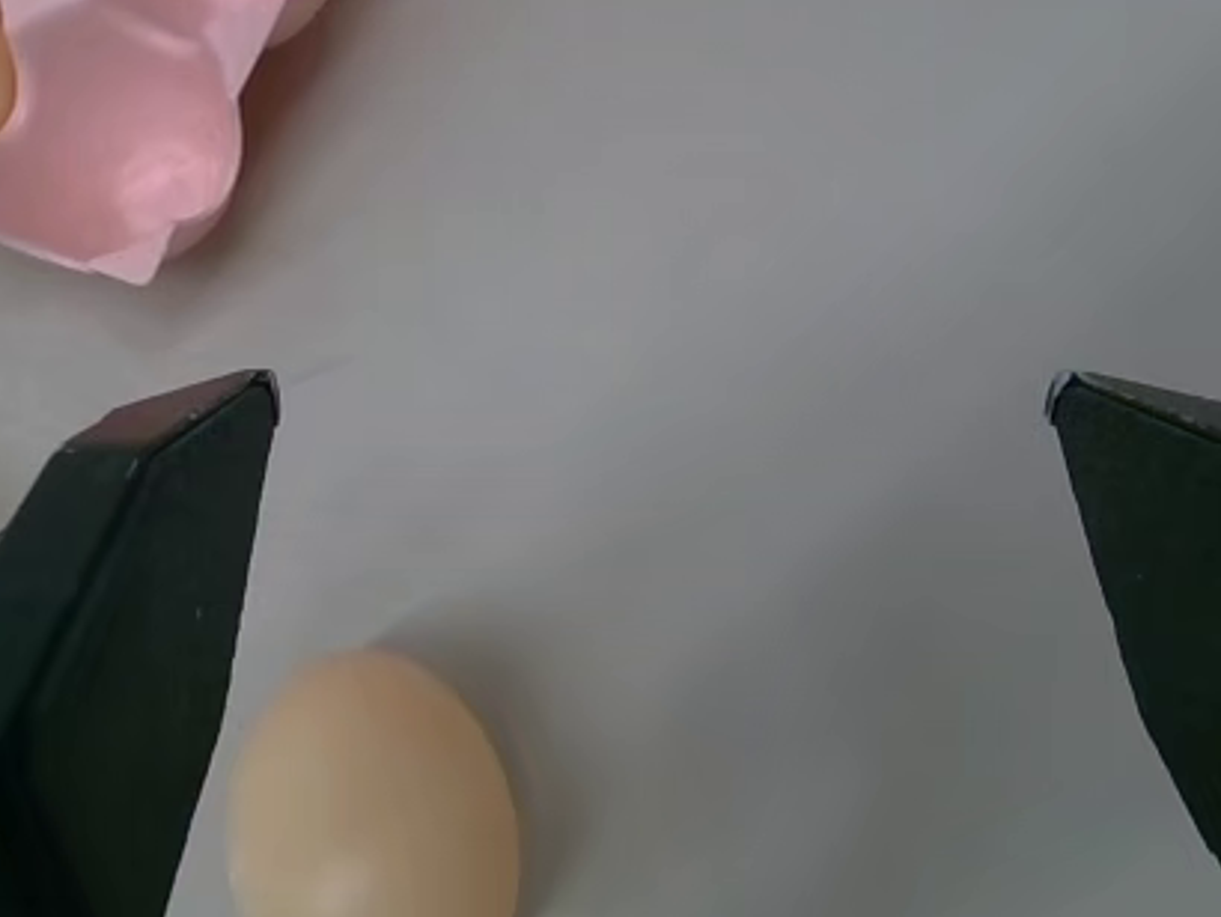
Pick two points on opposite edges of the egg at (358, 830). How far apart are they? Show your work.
Actual size ≈ 3.6 cm
Opposite edges: (230, 830), (516, 830)
Apparent size = 516 − 230 = 286 px
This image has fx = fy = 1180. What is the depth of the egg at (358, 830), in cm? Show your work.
Distance from the camera = focal length × actual size / apparent size = 1180 × 3.6 / 286 = 14.9 cm
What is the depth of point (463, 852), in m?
0.146
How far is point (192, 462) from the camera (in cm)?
8.0
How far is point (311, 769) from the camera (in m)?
0.146
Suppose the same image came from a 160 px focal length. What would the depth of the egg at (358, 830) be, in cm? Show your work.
Distance from the camera = focal length × actual size / apparent size = 160 × 3.6 / 286 = 2.0 cm
